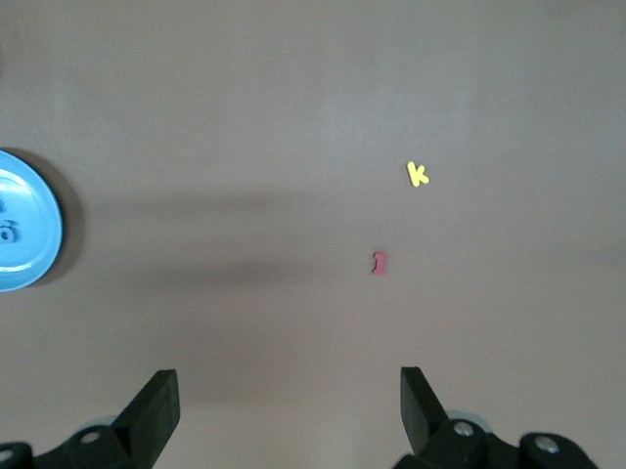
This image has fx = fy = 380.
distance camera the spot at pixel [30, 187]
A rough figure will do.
51 centimeters.
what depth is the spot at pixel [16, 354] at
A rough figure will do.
57 centimeters.
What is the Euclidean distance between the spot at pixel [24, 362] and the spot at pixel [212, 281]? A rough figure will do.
32 centimeters.
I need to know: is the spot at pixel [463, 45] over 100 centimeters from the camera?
No.
